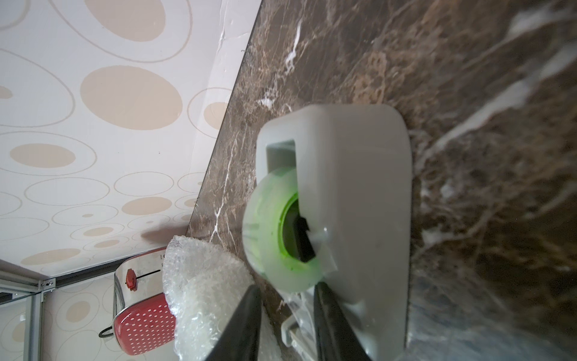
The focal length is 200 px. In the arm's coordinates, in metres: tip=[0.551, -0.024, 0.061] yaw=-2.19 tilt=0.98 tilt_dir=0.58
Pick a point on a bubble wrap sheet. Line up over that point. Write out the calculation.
Bubble wrap sheet: at (207, 280)
Going straight down, the gripper lands at: (351, 262)
Offset right in the image ≈ -0.122 m
Offset up in the image ≈ -0.058 m
Image right, in the arm's axes = (cos(yaw), sin(yaw)) = (cos(-2.19), sin(-2.19)) = (-0.580, -0.814)
Image up, in the arm's axes = (-sin(yaw), cos(yaw)) = (0.814, -0.580)
Move = offset right × image right + offset up × image up = -0.122 × (-0.580, -0.814) + (-0.058) × (0.814, -0.580) = (0.024, 0.133) m
New position = tip + move = (0.551, -0.024) + (0.024, 0.133) = (0.575, 0.109) m
Length of the move = √(0.024² + 0.133²) = 0.135 m
Already lined up (within 0.02 m)? 0.135 ≥ 0.02, so no
